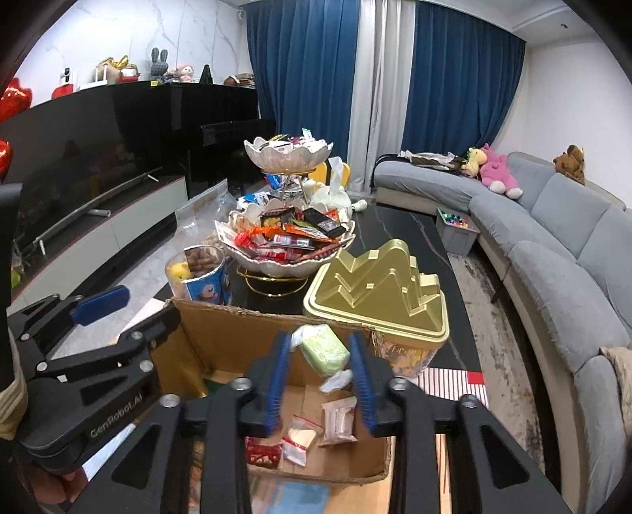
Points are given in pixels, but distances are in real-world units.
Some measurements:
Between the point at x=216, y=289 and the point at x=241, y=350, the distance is 0.10 metres.
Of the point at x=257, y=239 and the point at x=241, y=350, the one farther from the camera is the point at x=257, y=239.
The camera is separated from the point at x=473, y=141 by 1.88 metres.
